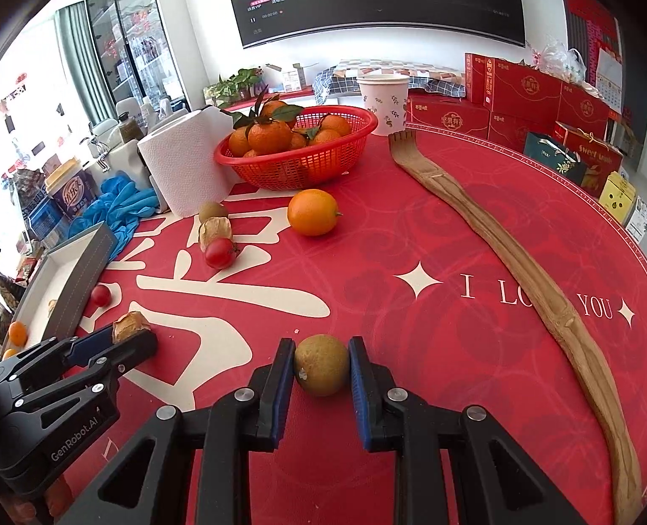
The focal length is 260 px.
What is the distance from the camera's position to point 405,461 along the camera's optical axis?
4.6 centimetres

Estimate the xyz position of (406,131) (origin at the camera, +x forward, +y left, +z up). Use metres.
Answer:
(0.240, -0.086, 0.139)

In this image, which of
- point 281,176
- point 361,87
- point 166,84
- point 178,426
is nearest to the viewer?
point 178,426

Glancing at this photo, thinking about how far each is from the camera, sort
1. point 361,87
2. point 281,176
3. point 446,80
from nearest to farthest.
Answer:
point 281,176 < point 361,87 < point 446,80

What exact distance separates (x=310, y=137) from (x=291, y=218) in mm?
117

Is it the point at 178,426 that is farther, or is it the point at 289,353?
the point at 289,353

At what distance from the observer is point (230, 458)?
0.046 meters

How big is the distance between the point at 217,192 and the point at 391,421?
0.849 feet

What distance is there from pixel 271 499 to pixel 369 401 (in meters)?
0.074

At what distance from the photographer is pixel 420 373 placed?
112 millimetres

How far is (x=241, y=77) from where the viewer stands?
4.754 feet

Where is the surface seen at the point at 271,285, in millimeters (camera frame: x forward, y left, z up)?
(167, 34, -15)

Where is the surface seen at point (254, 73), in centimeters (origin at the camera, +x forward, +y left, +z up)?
(145.3, 48.1, 135.9)

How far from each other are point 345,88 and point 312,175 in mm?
1338

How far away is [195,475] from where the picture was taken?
0.276ft

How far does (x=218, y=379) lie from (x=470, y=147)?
14.31 inches

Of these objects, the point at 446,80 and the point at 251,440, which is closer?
the point at 251,440

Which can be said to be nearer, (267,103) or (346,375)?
(346,375)

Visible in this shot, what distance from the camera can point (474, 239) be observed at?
0.167m

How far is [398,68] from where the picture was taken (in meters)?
1.121

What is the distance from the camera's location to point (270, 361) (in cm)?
12.9

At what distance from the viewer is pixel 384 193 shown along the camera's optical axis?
220 millimetres

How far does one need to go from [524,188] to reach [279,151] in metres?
0.253
